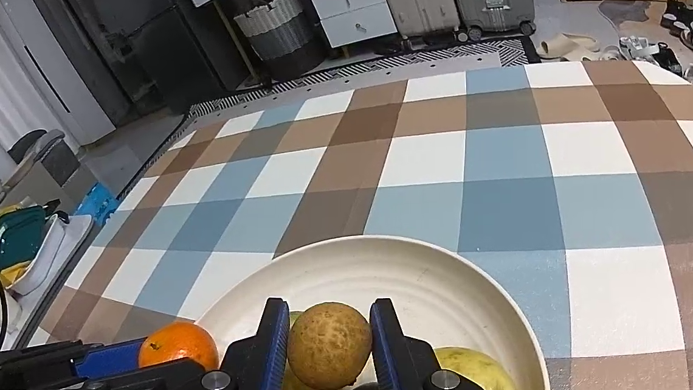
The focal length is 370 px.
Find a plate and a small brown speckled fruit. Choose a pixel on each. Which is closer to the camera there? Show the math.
Plate: at (447, 304), depth: about 17.9 cm
Small brown speckled fruit: at (328, 348), depth: about 10.5 cm
Comparison: 10.5 < 17.9
Answer: small brown speckled fruit
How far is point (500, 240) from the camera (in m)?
0.205
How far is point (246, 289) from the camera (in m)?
0.223
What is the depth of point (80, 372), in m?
0.147
